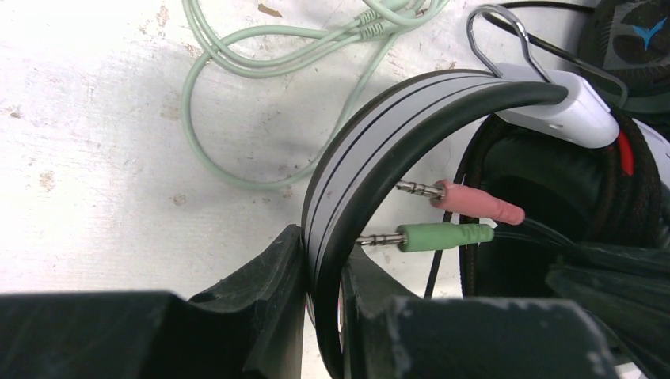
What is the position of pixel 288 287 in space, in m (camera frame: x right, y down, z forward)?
(-0.012, 0.026, 0.089)

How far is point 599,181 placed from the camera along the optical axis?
0.14 metres

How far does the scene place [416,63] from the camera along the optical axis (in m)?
0.22

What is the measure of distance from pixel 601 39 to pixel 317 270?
0.27 m

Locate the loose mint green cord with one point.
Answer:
(237, 47)

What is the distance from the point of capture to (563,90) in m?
0.12

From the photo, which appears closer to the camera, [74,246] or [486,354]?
[486,354]

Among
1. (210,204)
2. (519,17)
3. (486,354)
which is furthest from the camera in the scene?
(519,17)

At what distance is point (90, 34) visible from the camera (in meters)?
0.15

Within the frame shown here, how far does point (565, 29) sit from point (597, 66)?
0.132 ft

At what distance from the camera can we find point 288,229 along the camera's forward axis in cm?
13.6

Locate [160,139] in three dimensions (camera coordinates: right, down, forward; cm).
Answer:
(-8.9, -2.5, 17.4)

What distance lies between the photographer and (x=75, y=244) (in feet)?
0.57

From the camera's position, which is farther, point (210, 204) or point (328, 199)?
point (210, 204)

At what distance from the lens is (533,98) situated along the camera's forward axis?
11.0 cm

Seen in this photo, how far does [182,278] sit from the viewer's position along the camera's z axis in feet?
0.66

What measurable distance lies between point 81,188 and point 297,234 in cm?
11.9

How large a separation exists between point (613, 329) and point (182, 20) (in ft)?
0.72
